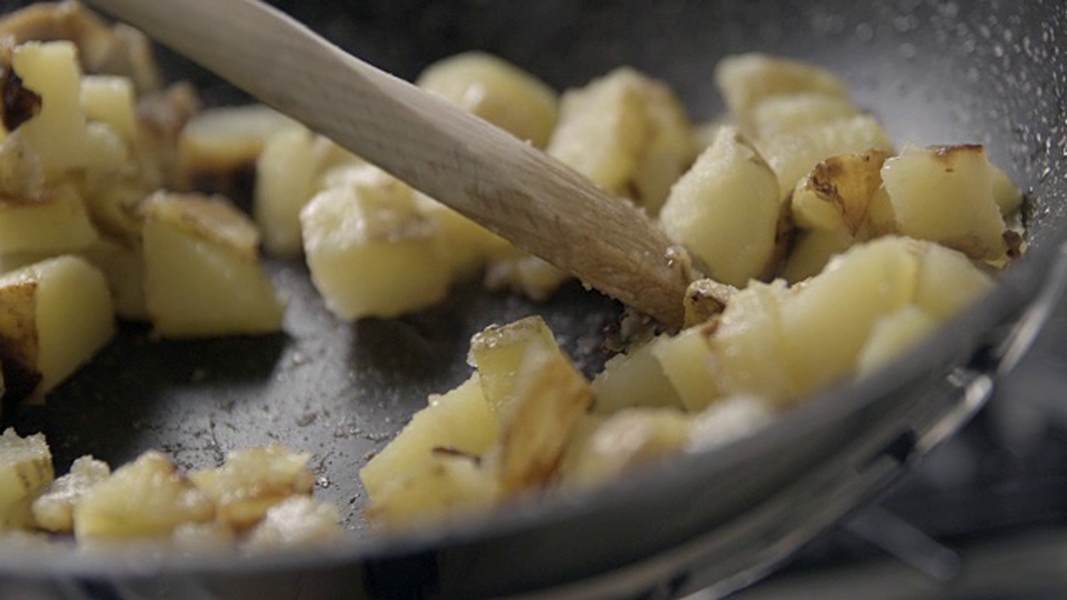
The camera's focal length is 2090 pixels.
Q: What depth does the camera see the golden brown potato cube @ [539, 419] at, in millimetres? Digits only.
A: 274
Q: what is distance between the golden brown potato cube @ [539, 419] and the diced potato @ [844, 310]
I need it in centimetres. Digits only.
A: 4.5
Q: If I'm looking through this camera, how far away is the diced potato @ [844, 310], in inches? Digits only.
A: 11.2
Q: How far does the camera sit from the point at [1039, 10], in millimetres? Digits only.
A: 351
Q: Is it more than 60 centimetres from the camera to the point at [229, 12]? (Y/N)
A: N.
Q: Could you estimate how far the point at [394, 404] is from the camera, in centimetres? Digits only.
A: 34.0
